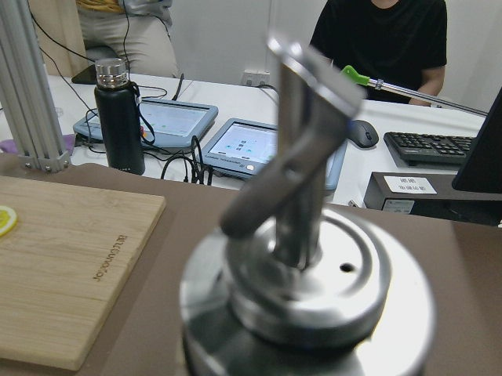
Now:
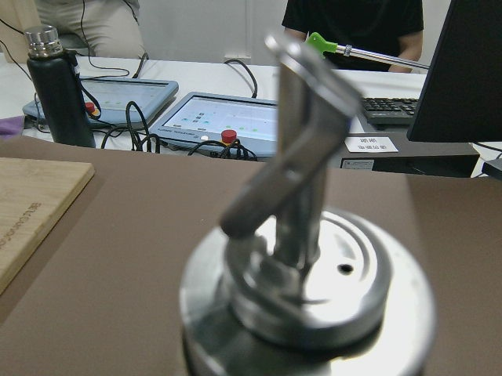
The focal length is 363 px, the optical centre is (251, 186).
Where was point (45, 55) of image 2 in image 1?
[113, 86]
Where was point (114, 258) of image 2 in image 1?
hidden
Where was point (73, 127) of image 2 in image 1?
[129, 152]
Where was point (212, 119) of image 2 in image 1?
[254, 147]
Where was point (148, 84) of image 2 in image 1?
[190, 108]
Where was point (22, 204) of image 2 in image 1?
[109, 235]
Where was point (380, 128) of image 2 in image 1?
[411, 164]
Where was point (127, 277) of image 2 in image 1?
hidden
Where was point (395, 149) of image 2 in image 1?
[434, 191]
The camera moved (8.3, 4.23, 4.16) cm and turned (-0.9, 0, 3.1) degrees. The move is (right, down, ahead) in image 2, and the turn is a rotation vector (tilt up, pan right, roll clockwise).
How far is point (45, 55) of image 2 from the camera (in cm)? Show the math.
In image 1: (113, 86)
Lens distortion: small
Corrected for the turn = (113, 86) rotated by (0.9, 0, -3.1) degrees = (107, 88)
Parallax in x = 107 - 45 = 62 px
Pixels from centre = 107 - 251 = -144 px
Depth = (focal length × move right - pixels from centre × move ahead) / parallax = (363 × 8.3 - (-144) × 4.16) / 62 = (3012.9 - (-599.04)) / 62 = 3611.94 / 62 = 58.3 cm
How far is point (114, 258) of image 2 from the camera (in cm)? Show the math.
In image 1: hidden, so can't triangulate
Depth by eye ≈ 35.6 cm
